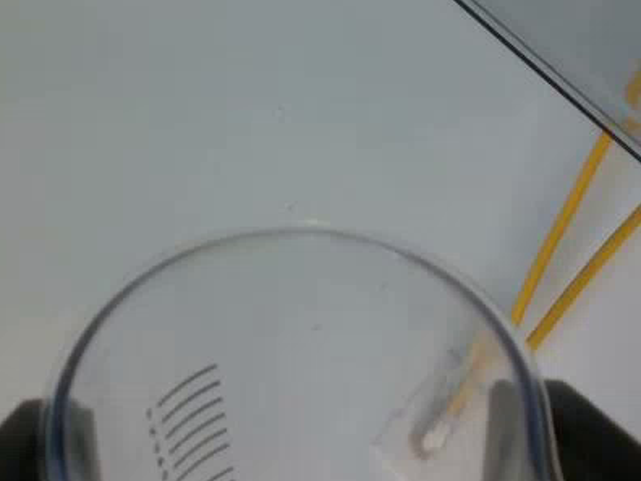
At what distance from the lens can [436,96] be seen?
93.4 centimetres

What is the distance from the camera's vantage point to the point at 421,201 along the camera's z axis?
93.3cm

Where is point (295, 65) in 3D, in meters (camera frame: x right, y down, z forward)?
(-0.024, -0.164, 0.924)

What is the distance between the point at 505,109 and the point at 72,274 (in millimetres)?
436

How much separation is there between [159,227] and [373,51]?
0.857ft

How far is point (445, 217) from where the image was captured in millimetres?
932

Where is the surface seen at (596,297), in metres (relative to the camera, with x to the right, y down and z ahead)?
(0.245, 0.051, 0.893)

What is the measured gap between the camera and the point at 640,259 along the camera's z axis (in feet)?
2.935

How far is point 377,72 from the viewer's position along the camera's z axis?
3.056 feet

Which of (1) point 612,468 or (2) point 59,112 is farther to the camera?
(2) point 59,112

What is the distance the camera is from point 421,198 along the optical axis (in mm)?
933

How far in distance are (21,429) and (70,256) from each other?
2.730 ft

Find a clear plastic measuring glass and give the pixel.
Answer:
(301, 405)

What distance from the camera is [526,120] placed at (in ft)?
3.068

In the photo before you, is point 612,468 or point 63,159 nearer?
point 612,468

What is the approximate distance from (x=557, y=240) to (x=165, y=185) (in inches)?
14.31

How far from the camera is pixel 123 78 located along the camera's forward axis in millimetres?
903
